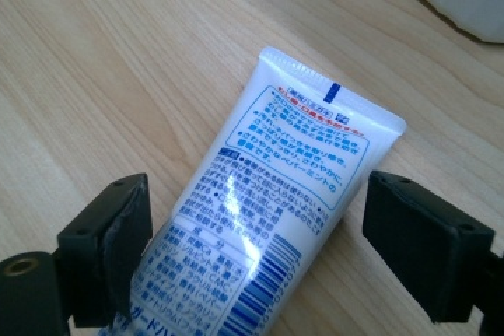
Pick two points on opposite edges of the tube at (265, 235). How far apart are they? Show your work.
True span: about 4.4 cm
Endpoints: (185, 189), (311, 262)
Span in pixels = sqrt((311 - 185)^2 + (262 - 189)^2) = 146 px
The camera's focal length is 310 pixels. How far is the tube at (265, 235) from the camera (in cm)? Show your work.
Distance from the camera = focal length * true span / span in pixels = 310 * 4.4 / 146 = 9.3 cm
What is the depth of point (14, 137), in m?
0.125
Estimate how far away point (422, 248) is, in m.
0.069
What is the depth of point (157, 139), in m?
0.123
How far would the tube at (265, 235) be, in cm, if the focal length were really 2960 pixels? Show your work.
Distance from the camera = focal length * true span / span in pixels = 2960 * 4.4 / 146 = 89.2 cm
